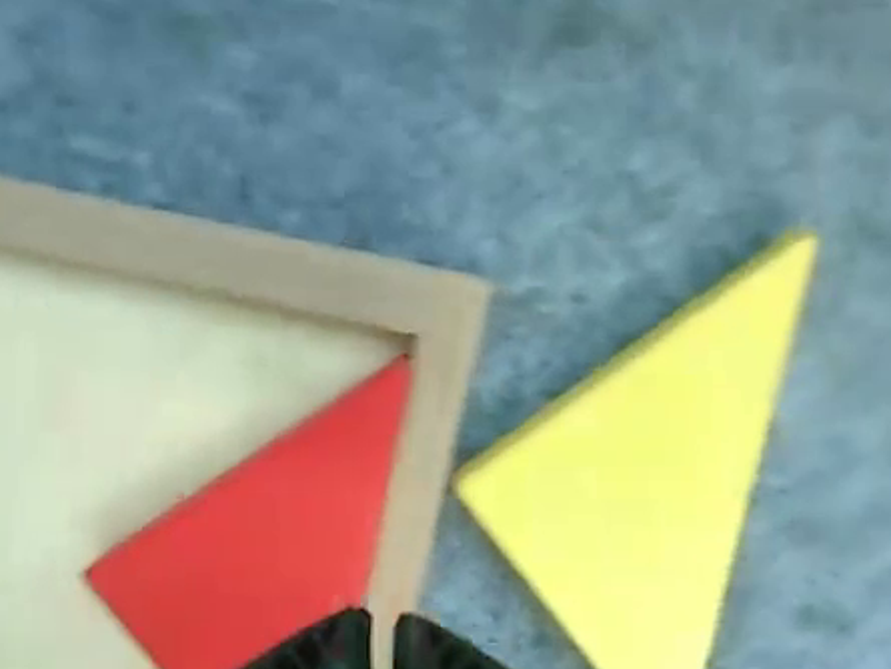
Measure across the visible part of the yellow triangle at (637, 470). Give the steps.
Actual size: about 4.2 cm
Opposite edges: (506, 436), (750, 500)
Size in pixels = sqrt((750 - 506)^2 + (500 - 436)^2) = 252 px
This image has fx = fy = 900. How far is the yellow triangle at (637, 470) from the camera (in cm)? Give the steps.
Depth = focal length * actual size / size in pixels = 900 * 4.2 / 252 = 15.0 cm
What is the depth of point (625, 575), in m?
0.153
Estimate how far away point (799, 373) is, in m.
0.150
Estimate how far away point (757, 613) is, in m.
0.163
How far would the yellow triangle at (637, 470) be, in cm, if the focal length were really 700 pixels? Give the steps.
Depth = focal length * actual size / size in pixels = 700 * 4.2 / 252 = 11.7 cm
